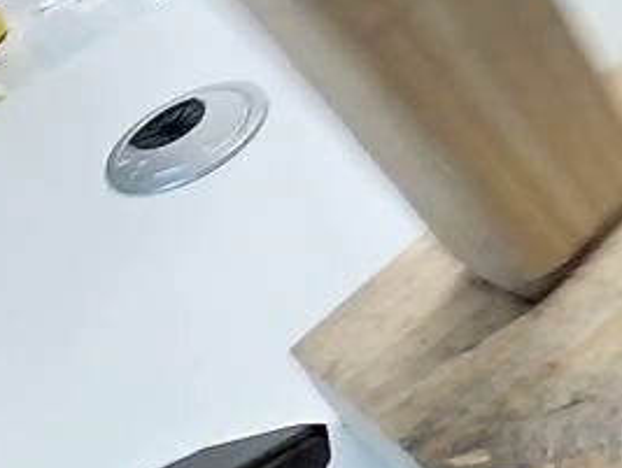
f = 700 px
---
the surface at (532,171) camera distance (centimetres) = 12.4
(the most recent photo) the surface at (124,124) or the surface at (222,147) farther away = surface at (124,124)
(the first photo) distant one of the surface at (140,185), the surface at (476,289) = surface at (140,185)
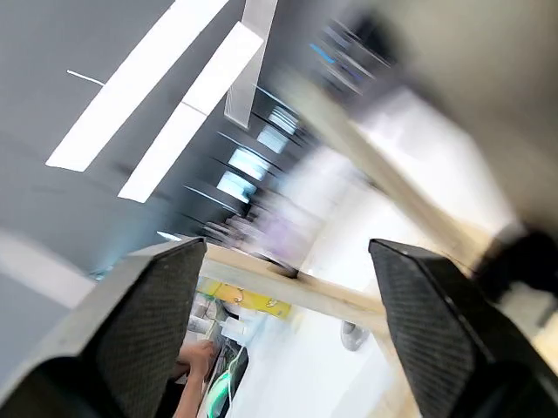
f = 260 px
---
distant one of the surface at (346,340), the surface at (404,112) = surface at (404,112)
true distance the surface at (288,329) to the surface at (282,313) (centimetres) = 4.5
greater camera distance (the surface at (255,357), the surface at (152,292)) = surface at (255,357)
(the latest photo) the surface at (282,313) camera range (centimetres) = 56.9
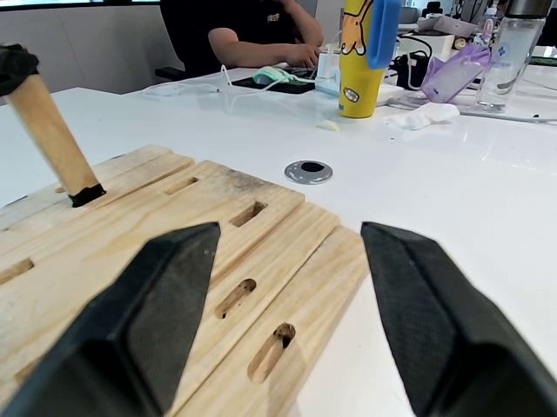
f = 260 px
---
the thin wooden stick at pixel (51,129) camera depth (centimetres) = 19.9
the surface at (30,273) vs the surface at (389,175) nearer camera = surface at (30,273)
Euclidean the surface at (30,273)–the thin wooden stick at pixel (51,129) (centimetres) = 10.9
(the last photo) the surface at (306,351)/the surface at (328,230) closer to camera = surface at (306,351)
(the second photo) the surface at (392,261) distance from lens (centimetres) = 8.0
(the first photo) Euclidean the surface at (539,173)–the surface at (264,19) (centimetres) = 5.0
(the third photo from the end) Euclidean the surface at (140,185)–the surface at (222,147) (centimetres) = 3.4
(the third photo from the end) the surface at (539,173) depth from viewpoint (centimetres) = 12.5
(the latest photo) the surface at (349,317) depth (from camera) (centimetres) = 16.5
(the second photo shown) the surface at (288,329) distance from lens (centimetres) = 53.1
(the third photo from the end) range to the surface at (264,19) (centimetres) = 11.7
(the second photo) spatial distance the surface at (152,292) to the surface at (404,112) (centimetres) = 62.9
